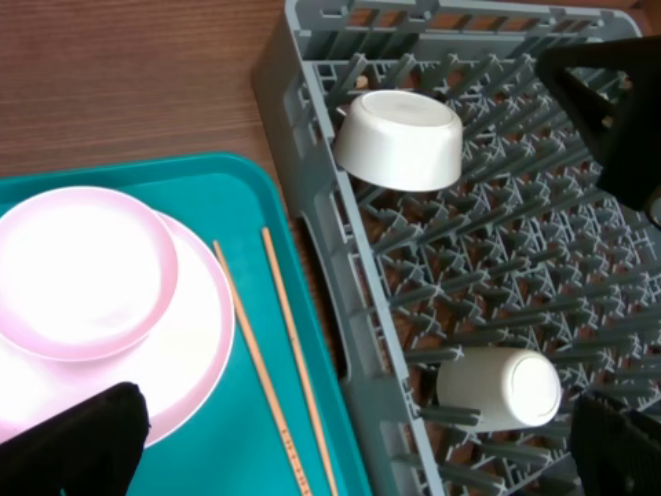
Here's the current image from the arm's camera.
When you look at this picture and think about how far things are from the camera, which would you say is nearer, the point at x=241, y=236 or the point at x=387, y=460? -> The point at x=387, y=460.
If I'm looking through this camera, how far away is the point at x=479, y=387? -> Approximately 347 millimeters.
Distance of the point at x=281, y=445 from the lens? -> Approximately 371 millimeters.
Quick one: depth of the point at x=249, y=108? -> Approximately 444 millimeters.
